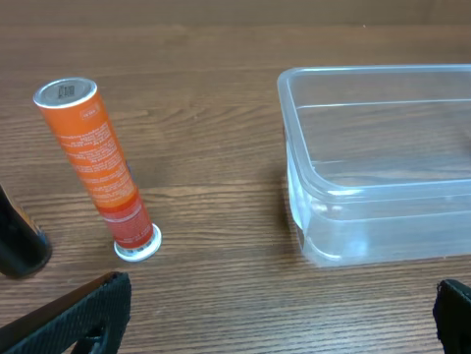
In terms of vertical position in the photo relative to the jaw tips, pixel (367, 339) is further down.
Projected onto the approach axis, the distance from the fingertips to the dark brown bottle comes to 9.2 cm.
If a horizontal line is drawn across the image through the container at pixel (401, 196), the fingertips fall below it.
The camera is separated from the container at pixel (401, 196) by 18.0 cm.
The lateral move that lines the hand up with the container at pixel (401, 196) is 6.8 cm to the right.
